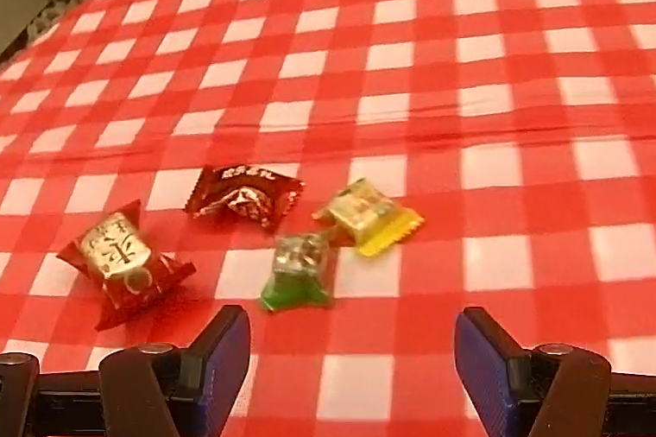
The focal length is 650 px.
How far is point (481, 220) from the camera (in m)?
0.279
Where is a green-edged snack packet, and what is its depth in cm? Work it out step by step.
Pixel: (301, 260)
Endpoints: (292, 235), (297, 307)
Size in pixels = sqrt((297 - 292)^2 + (307 - 235)^2) = 72 px
Real size ≈ 3.1 cm
Distance = focal length * real size / size in pixels = 650 * 3.1 / 72 = 28.0 cm
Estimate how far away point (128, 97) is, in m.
0.419
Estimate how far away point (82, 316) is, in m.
0.285
